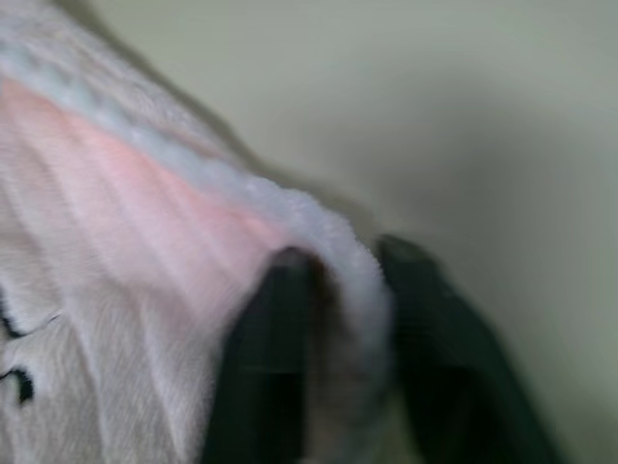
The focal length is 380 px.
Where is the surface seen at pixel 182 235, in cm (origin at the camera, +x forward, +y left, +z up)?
(9.6, 3.1, -0.1)

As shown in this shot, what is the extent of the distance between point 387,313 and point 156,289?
5.6 centimetres

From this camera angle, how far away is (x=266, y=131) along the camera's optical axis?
105mm

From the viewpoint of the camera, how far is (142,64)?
110 millimetres

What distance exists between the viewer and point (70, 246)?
98mm

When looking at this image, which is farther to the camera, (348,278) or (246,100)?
(246,100)

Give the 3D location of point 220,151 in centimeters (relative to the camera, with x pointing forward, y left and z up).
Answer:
(9.8, 2.2, 2.1)

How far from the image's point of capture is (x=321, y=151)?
10.4 cm

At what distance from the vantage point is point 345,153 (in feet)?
0.342

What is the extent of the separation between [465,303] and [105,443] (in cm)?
7.5

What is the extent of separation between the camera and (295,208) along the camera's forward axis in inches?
3.54

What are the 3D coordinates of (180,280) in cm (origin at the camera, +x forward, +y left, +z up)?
(9.3, 3.1, -1.2)

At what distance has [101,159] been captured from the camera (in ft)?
0.334

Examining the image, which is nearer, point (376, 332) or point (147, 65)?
point (376, 332)

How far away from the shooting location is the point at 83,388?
8.1cm

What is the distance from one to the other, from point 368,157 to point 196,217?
0.049m

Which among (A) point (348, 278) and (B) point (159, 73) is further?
(B) point (159, 73)

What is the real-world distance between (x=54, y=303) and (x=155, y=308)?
0.025 meters

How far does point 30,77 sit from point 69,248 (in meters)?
0.049

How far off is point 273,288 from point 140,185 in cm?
5.2

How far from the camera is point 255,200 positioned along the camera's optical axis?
3.61 inches
